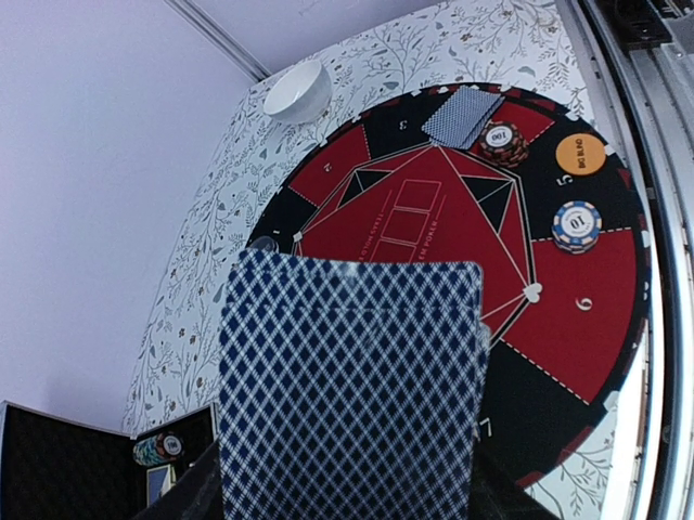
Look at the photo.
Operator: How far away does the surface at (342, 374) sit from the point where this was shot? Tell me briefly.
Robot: Approximately 2.8 in.
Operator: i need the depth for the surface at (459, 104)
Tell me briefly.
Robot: That's 15.3 in.
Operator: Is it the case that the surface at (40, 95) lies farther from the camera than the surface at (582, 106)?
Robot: yes
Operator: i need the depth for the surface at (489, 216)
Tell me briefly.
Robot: The camera is 12.5 in from the surface at (489, 216).
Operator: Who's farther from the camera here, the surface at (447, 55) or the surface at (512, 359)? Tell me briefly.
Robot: The surface at (447, 55) is farther.
